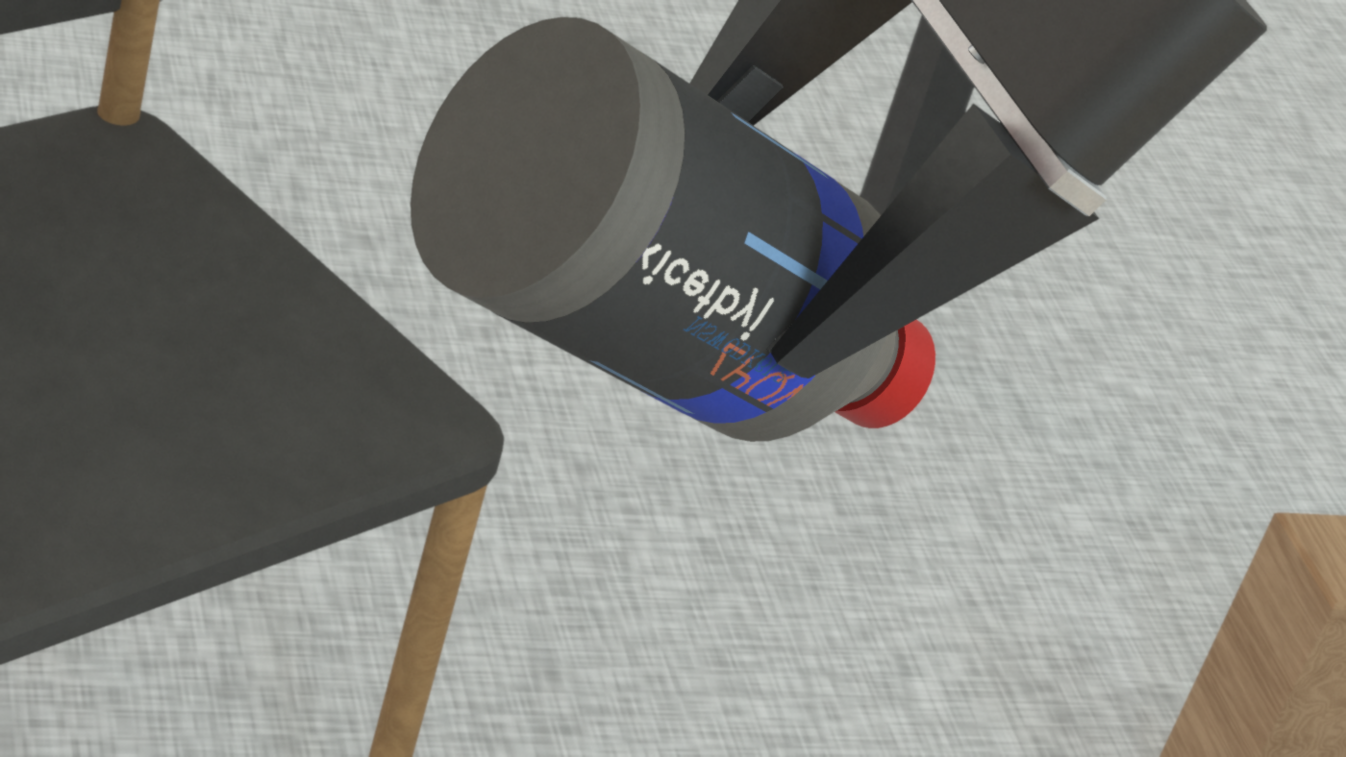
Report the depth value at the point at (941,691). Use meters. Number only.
2.45
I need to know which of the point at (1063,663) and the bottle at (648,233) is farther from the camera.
point at (1063,663)
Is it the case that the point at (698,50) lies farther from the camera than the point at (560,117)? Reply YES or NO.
YES.
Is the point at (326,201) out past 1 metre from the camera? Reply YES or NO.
YES.
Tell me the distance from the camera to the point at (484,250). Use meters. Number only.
0.63
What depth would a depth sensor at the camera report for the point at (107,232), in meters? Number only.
1.87
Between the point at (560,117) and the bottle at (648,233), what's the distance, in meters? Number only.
0.03
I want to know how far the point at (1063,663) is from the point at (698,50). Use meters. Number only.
0.98
